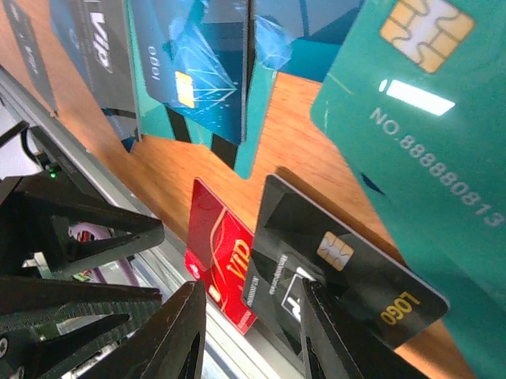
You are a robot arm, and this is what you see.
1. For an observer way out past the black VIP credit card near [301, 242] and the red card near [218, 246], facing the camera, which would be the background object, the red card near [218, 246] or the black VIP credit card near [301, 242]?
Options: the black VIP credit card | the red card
the black VIP credit card
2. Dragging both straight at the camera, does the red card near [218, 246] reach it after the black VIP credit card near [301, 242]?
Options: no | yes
yes
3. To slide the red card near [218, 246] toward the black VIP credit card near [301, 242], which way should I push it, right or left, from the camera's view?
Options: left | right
right
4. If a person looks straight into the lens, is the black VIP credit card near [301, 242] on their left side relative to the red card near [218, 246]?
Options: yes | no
yes
